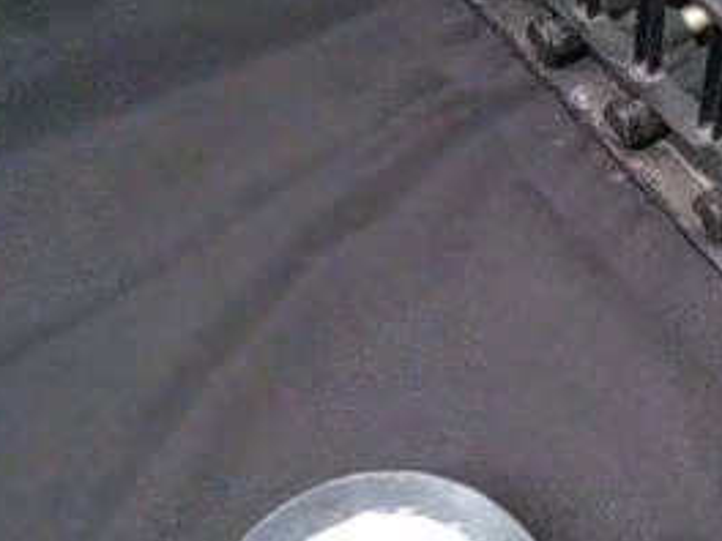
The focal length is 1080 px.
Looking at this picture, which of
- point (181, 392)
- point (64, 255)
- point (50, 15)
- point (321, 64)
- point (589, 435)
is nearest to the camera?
point (589, 435)

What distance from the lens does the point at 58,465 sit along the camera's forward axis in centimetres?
22.6

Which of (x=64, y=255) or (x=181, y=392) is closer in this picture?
(x=181, y=392)

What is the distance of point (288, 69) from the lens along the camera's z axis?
278 mm

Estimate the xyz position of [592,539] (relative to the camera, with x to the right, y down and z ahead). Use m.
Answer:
(0.043, 0.050, 0.195)

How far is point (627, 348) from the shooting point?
216mm

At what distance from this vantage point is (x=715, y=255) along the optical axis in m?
0.221

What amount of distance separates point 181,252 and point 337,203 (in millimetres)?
37

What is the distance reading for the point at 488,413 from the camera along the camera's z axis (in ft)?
0.701

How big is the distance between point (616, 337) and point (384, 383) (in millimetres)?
49

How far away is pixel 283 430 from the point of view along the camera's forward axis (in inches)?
8.67

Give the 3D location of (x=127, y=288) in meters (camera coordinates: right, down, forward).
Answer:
(-0.051, 0.004, 0.248)

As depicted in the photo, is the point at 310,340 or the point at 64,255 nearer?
the point at 310,340

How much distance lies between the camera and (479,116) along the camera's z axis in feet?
0.848

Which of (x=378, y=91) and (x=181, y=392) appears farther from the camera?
(x=378, y=91)

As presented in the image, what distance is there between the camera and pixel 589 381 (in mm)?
214

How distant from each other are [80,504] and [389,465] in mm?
62

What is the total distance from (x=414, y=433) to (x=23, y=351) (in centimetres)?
8.9

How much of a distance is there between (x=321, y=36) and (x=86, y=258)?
0.083 metres

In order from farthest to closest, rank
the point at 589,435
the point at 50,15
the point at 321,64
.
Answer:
the point at 50,15 > the point at 321,64 > the point at 589,435

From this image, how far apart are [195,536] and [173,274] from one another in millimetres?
63

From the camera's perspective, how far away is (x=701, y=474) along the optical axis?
0.198 m

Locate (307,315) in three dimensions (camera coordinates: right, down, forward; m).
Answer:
(-0.011, 0.010, 0.235)
